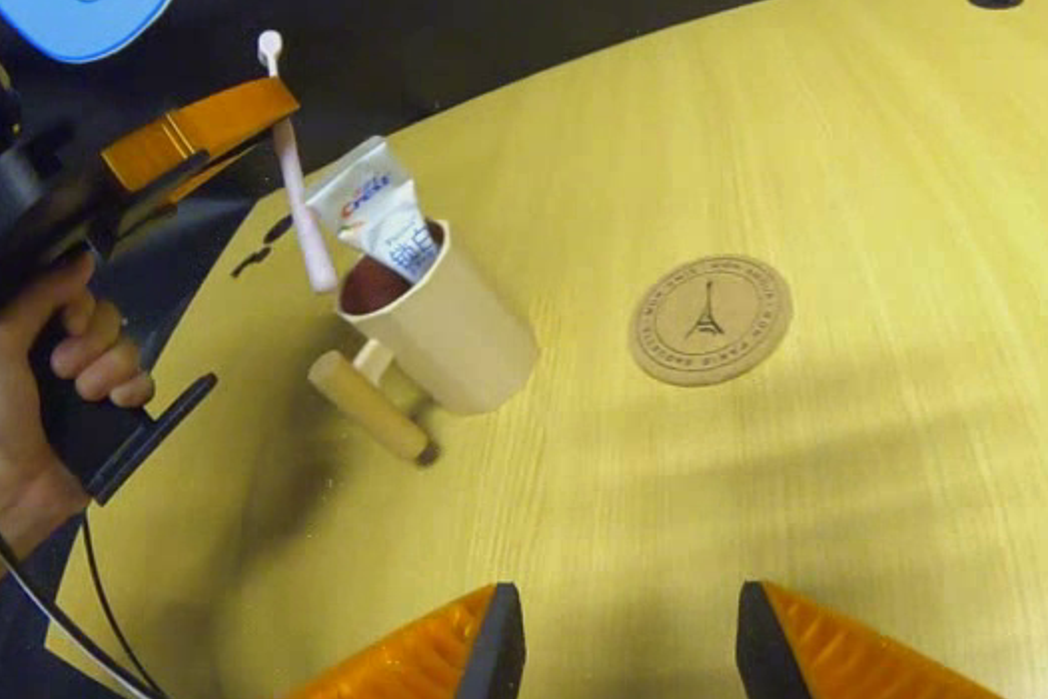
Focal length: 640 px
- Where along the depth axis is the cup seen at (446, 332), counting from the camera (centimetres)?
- The cup seen at (446, 332) lies at roughly 32.5 centimeters from the camera.
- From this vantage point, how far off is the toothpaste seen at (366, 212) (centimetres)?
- The toothpaste seen at (366, 212) appears at a camera distance of 29.6 centimeters.
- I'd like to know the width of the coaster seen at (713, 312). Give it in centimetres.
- From the image, the width of the coaster seen at (713, 312) is estimated at 8.8 centimeters.
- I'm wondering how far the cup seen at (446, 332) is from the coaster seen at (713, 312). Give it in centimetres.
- A straight line from the coaster seen at (713, 312) to the cup seen at (446, 332) would be 14.4 centimeters long.
